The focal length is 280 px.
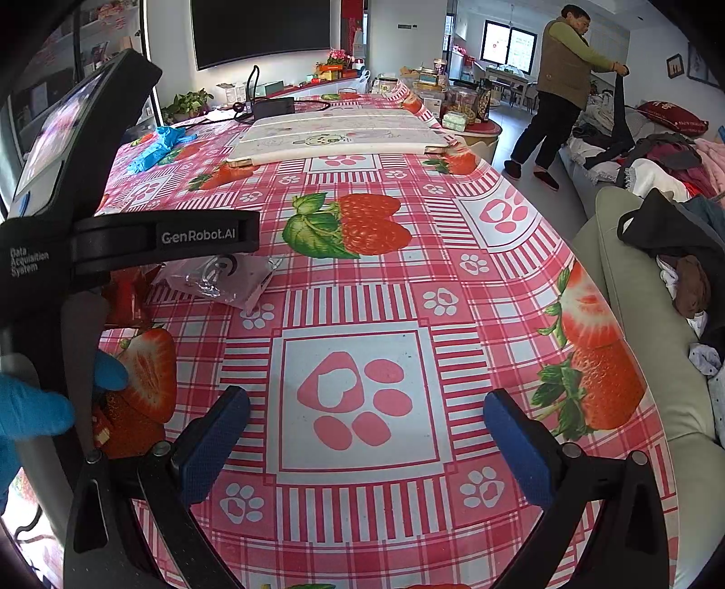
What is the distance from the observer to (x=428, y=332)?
13.3cm

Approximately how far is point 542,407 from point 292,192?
227mm

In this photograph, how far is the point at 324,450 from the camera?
0.330 feet

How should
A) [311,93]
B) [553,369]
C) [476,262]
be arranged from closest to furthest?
[553,369] < [476,262] < [311,93]

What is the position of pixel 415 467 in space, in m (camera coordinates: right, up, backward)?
(0.020, -0.062, -0.096)

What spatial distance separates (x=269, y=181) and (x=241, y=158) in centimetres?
6.0

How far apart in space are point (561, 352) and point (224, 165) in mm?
353

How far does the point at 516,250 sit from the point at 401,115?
0.311 m

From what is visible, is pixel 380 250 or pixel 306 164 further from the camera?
pixel 306 164

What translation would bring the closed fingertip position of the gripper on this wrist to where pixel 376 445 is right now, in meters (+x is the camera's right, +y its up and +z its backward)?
(0.003, -0.017, 0.027)

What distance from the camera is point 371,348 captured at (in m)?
0.129

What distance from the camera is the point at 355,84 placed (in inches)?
101.60

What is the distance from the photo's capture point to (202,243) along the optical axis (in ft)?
0.330

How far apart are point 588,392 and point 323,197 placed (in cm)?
22.0

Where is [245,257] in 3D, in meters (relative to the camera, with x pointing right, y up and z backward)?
(-0.067, 0.030, -0.146)

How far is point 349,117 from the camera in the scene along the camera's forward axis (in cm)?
32.9

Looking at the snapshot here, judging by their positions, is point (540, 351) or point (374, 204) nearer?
point (540, 351)

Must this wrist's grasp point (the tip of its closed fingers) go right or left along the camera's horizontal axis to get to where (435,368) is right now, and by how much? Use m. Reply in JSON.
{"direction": "right", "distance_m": 0.031}

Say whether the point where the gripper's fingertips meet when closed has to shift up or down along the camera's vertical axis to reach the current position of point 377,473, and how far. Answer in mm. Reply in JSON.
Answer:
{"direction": "down", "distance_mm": 27}

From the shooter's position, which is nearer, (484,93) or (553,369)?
(553,369)

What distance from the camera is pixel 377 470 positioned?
0.096 meters

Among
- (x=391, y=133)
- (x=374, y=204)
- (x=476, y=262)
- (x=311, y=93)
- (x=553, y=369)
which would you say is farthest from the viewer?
(x=311, y=93)

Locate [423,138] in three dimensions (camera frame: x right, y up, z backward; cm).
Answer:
(6.6, 19.4, -27.1)

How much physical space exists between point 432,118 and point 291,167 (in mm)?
257

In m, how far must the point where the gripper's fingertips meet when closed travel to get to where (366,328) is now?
0.028

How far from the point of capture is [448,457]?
0.097 m

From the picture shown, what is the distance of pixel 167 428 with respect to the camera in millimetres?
99
